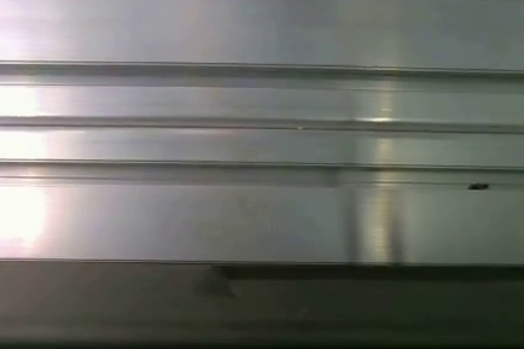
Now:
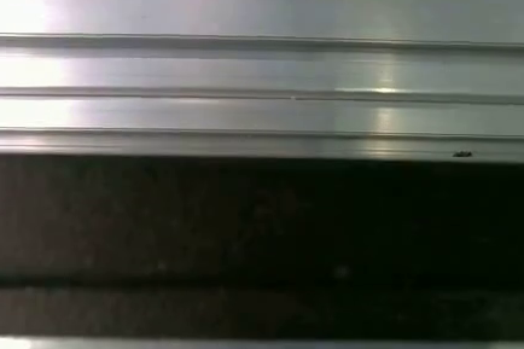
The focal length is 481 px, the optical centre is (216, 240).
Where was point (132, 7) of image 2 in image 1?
[131, 34]
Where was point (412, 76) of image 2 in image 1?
[423, 105]
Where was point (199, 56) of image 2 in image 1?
[201, 84]
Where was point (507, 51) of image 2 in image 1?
[523, 79]
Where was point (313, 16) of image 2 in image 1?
[320, 43]
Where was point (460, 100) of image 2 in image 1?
[474, 130]
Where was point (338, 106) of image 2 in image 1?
[346, 136]
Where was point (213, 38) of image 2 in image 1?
[215, 65]
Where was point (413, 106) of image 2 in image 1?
[425, 136]
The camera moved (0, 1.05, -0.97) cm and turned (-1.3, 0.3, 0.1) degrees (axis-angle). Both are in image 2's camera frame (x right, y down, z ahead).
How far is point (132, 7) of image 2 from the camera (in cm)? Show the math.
Same point in image 1: (131, 34)
Lens distortion: small
Corrected for the turn = (131, 34) rotated by (1.3, -0.3, -0.1) degrees = (127, 21)
Shift in y = 21 - 7 = 14 px
Pixels from centre = 21 - 240 = -219 px
Depth = (focal length * move down - pixels from centre * move ahead) / shift = (481 * 1.05 - (-219) * (-0.97)) / 14 = (505.05 - 212.43) / 14 = 292.62 / 14 = 20.9 cm
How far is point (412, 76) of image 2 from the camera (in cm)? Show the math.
Same point in image 1: (423, 105)
Lens distortion: small
Corrected for the turn = (423, 105) rotated by (1.3, -0.3, -0.1) degrees = (421, 93)
Shift in y = 93 - 76 = 17 px
Pixels from centre = 93 - 240 = -147 px
Depth = (focal length * move down - pixels from centre * move ahead) / shift = (481 * 1.05 - (-147) * (-0.97)) / 17 = (505.05 - 142.59) / 17 = 362.46 / 17 = 21.3 cm
